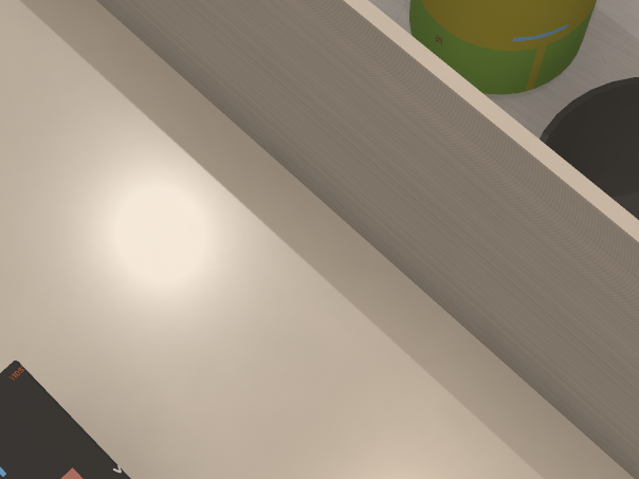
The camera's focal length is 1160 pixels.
distance from camera to the spot at (50, 1)? No need to be exact.

Around 55 cm.

how far the spot at (84, 387) from the spot at (114, 191)
No need to be exact.

Around 9 cm.

how far apart the spot at (631, 195) and the spot at (0, 422)
No need to be exact.

Around 28 cm.

Please tell me the depth of the spot at (323, 235) as seen from the camera. No need to be exact.

Around 50 cm.

Check whether the distance from the camera to the spot at (0, 422) is below 60 cm. Reply YES or NO.

YES.

Quick sanity check: the spot at (631, 195) more than 30 cm out from the camera? Reply YES or NO.

YES.

Has the spot at (114, 191) got more than 20 cm of space between it and the camera? Reply YES or NO.

YES.

